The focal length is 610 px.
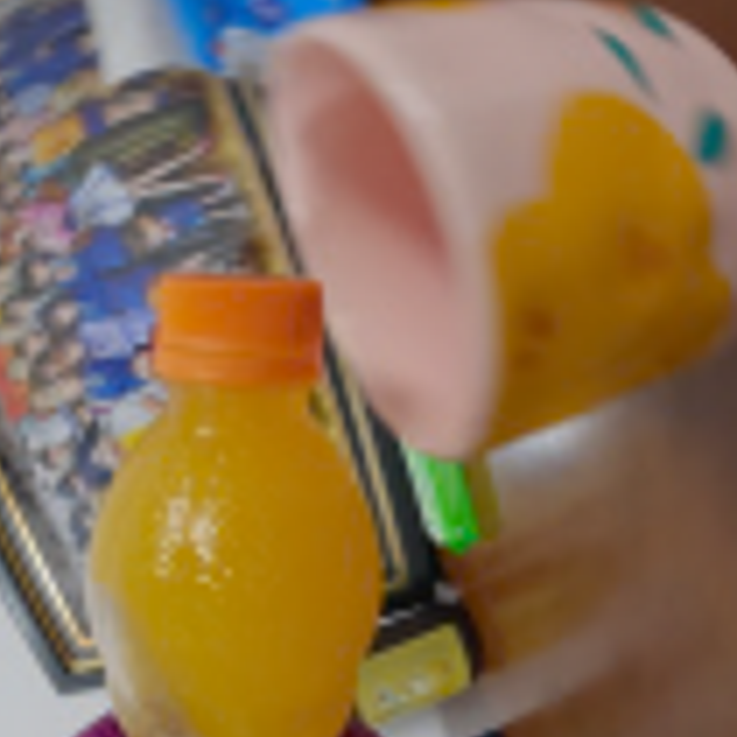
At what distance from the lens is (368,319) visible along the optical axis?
6.18 inches

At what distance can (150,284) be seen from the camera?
40.7 cm

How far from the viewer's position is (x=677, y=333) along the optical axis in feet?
0.342

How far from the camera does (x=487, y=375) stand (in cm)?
9.0

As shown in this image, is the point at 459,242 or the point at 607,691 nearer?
the point at 459,242

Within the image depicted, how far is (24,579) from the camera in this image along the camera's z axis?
41.9 cm

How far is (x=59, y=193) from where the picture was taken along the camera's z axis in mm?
386

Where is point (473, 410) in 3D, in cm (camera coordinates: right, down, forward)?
(1.7, 0.6, 9.8)

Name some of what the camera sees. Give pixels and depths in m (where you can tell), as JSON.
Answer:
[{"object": "orange-filled bottle", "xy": [242, 586]}, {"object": "pink cup", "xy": [494, 193], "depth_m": 0.080}]

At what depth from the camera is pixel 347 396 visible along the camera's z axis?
44.0cm

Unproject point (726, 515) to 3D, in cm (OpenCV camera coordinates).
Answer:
(11.6, 3.9, 16.4)

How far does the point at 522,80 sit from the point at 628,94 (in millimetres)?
21

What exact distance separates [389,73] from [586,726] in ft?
1.083

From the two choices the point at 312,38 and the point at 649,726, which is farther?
the point at 649,726

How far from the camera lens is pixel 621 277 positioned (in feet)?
0.297

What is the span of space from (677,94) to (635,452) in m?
0.144

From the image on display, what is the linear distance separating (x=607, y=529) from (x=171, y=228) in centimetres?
32.9
